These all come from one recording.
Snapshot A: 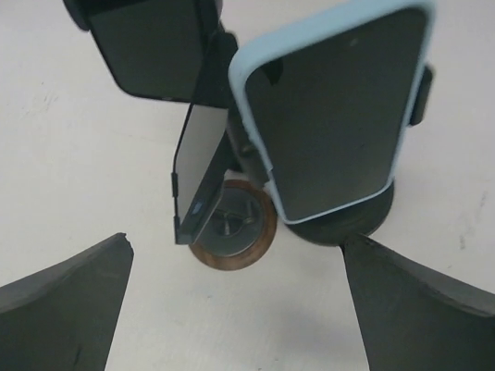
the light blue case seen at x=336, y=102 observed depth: 0.148 m
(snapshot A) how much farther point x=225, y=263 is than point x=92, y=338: 0.230 m
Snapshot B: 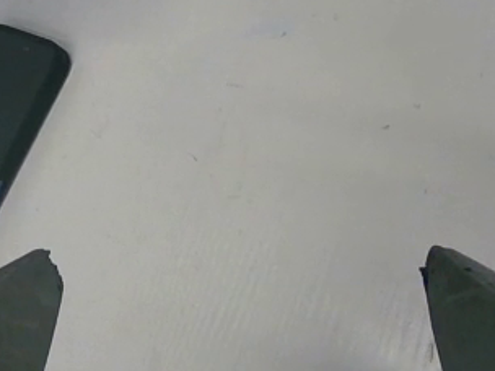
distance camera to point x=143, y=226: 0.325 m
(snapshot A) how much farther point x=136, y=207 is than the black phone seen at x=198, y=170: 0.163 m
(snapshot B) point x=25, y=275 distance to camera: 0.127 m
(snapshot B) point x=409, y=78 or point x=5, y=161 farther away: point x=5, y=161
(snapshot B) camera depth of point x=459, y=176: 0.270 m
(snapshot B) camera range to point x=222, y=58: 0.338 m
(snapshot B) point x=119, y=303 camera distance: 0.317 m
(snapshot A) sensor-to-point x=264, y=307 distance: 0.318 m
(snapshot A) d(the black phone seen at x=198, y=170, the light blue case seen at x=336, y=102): 0.113 m
